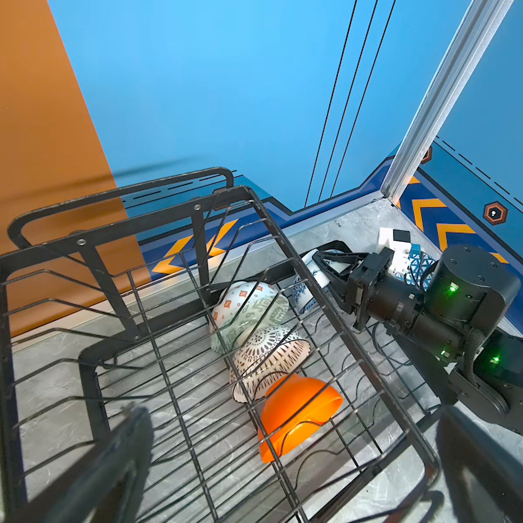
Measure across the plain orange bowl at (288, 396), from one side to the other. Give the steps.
Physical size: about 7.6 cm
Edges: (273, 384), (315, 432)
Size in pixels = sqrt((315 - 273)^2 + (432 - 384)^2) = 64 px
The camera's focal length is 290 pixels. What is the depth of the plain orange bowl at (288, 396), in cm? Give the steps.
Distance = focal length * physical size / size in pixels = 290 * 7.6 / 64 = 34.4 cm
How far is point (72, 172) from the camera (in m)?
0.317
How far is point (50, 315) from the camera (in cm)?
43.4
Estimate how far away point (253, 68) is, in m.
0.351
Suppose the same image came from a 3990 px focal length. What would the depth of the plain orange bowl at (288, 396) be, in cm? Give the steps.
Distance = focal length * physical size / size in pixels = 3990 * 7.6 / 64 = 473.8 cm
